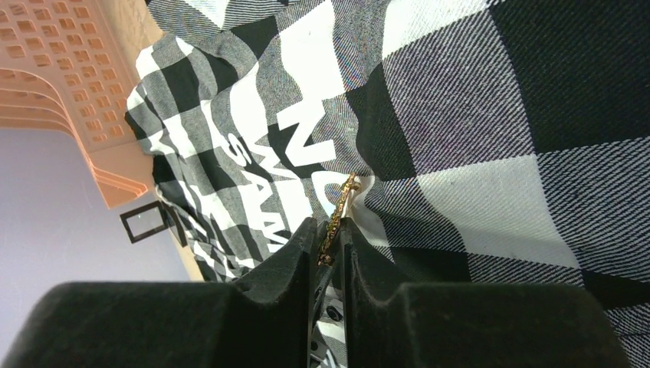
Q1. Give the horizontal offset in the image from the fingertips to the fabric at [472, 100].
A: left 43 mm
B: right 43 mm
A1. B

Q2. How far into the scene is the fabric at [472, 100], counting from the camera?
A: 20 mm
B: 44 mm
C: 97 mm
A2. C

